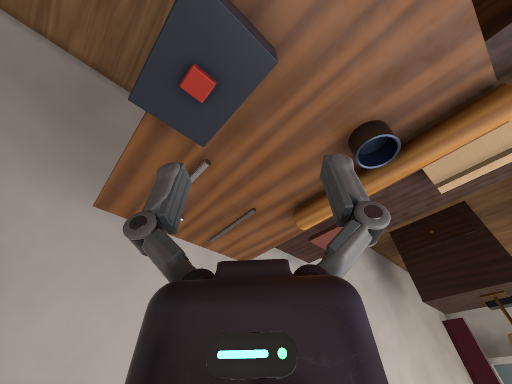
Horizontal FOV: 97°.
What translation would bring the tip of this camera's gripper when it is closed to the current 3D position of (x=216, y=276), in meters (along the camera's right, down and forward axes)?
(-0.010, 0.036, -0.056)

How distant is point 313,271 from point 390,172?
33.3 cm

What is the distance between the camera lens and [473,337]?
229.5cm

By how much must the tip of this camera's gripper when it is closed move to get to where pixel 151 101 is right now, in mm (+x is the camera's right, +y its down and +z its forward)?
(-117, -89, 133)

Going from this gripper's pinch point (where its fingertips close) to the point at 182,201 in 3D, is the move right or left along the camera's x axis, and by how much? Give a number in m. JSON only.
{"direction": "left", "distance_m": 0.035}

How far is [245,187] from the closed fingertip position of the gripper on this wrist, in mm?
299

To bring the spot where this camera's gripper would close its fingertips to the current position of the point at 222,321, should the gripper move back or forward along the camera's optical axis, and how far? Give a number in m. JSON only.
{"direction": "back", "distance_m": 0.067}

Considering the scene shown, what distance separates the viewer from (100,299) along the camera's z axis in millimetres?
585

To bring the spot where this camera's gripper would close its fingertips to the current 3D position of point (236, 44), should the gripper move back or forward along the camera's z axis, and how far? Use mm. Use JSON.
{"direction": "forward", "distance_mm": 94}

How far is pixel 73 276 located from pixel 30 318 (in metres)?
0.106

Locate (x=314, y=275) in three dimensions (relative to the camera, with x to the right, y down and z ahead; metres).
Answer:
(0.016, 0.023, 0.063)

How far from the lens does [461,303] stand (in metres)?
1.626

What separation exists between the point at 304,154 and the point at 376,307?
173.4cm

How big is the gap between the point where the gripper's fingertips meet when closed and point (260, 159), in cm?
25.4

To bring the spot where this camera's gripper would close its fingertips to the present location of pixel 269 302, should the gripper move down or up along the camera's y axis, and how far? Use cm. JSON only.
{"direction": "down", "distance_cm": 3.9}

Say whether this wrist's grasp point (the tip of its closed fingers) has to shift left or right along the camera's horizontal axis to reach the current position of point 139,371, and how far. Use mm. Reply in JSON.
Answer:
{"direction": "left", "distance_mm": 24}

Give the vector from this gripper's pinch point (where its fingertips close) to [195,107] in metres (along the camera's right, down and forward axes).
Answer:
(-0.069, -0.085, 0.139)

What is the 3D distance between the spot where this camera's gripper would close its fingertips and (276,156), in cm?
25.3

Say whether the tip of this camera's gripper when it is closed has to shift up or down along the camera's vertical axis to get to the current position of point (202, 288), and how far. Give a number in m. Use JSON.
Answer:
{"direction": "down", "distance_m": 0.037}

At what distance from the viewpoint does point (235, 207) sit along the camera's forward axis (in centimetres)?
46.1
